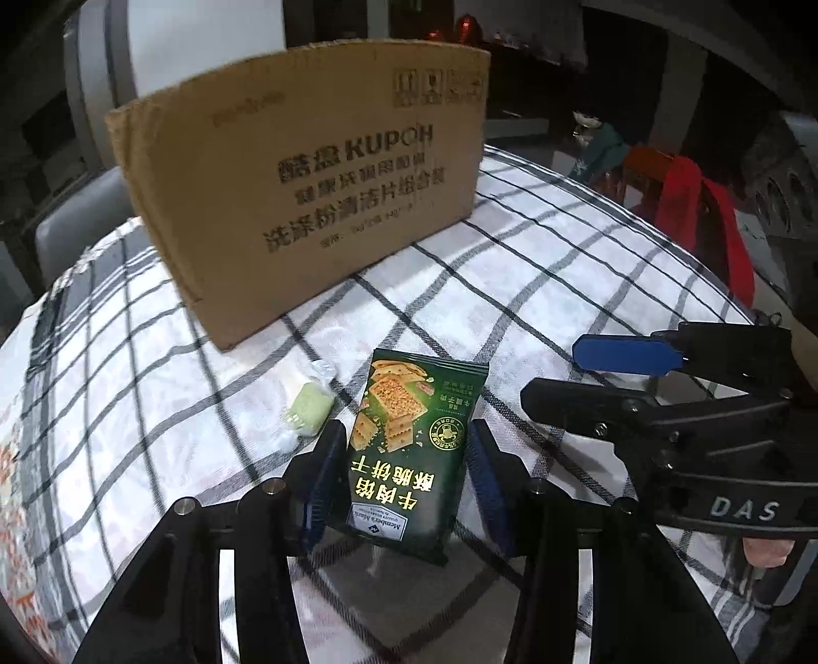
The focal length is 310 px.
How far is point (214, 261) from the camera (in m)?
0.130
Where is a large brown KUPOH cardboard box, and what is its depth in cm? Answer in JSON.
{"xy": [274, 176], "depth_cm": 12.4}
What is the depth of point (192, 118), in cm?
7.7
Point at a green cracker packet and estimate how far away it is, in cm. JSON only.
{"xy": [399, 501], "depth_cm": 10.2}
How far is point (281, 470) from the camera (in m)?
0.131
